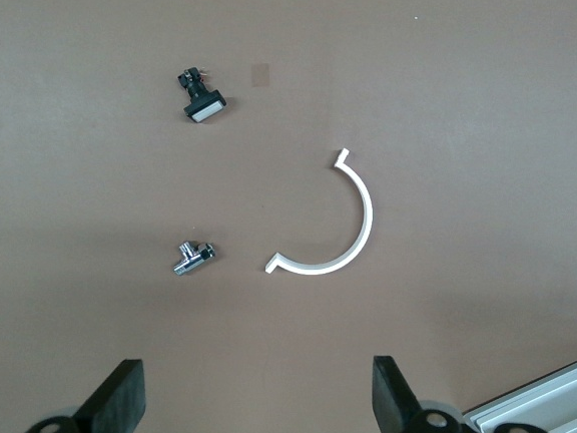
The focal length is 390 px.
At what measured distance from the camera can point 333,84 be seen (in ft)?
1.686

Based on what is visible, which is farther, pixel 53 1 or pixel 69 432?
pixel 53 1

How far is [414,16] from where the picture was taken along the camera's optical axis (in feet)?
1.654

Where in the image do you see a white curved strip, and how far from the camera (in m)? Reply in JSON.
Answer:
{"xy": [363, 233], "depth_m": 0.525}

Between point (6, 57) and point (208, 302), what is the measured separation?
0.425m

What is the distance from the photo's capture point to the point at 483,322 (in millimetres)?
552

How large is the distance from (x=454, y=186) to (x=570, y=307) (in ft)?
0.799

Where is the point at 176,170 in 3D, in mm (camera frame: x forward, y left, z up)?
(527, 152, 62)

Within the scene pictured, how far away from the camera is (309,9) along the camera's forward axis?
50.3 centimetres

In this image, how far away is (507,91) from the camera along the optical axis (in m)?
0.515

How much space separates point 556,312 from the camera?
55.0cm

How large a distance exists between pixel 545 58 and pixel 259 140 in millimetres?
391

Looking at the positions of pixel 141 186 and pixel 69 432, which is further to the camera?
pixel 141 186

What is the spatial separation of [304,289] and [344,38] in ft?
1.117

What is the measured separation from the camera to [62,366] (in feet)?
1.842

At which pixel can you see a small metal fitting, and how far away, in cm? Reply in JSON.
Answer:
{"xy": [192, 258], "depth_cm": 52.3}

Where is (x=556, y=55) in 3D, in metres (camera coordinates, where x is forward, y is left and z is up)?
(0.510, -0.351, 0.211)

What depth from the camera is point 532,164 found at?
1.726 feet

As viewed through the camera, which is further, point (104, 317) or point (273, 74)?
point (104, 317)
